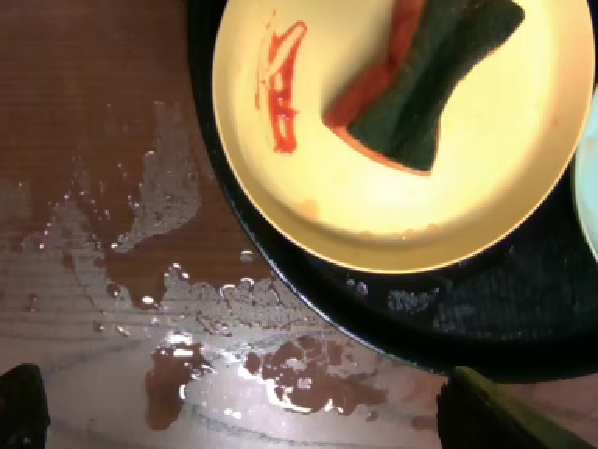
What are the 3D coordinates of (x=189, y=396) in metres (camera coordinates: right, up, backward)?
(-0.063, -0.098, -0.284)

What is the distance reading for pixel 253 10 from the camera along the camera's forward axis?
0.236 m

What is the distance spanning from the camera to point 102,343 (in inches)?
10.58

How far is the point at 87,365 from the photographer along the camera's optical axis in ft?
0.886

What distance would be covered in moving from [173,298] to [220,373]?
5.2 cm

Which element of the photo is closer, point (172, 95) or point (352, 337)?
point (172, 95)

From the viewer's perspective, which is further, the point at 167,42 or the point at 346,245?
the point at 346,245

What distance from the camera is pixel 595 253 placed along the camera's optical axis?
0.277 meters

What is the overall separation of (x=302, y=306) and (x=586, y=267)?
0.164 metres

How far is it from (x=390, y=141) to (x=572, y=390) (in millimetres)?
203

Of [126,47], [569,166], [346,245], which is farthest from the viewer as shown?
[569,166]

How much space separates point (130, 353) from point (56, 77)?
5.92 inches

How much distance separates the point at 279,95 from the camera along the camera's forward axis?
25.1 centimetres

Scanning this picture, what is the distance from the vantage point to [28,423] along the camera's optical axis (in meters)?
0.085

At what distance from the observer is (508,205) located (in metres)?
0.276

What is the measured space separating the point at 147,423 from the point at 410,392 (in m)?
0.154

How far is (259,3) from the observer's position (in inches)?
9.35

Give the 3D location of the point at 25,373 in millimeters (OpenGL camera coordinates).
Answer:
(-48, -26, -84)

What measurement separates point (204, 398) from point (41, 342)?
0.096 meters

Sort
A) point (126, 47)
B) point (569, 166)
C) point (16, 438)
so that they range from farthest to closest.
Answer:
point (569, 166), point (126, 47), point (16, 438)

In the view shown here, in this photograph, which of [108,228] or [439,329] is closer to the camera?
[108,228]

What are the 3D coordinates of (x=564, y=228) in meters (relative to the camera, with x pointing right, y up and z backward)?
(0.147, -0.002, -0.299)

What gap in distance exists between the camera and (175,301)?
27.1 centimetres
